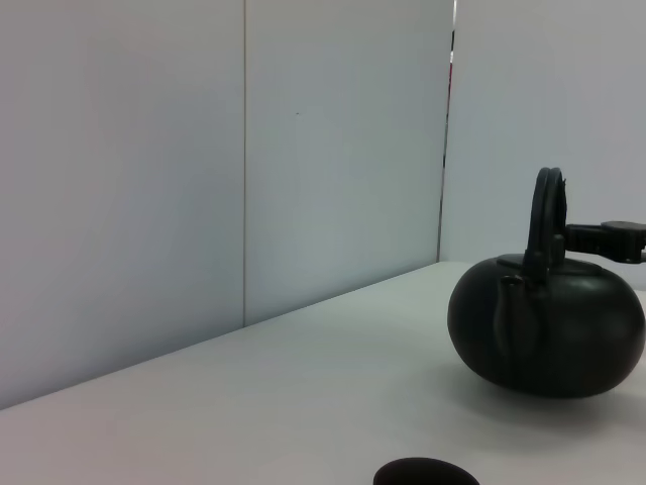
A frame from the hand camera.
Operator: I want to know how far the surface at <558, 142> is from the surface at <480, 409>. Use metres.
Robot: 0.498
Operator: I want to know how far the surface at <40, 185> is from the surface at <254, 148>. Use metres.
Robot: 0.216
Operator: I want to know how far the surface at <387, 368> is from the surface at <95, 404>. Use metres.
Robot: 0.230
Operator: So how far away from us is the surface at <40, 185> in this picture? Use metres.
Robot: 0.446
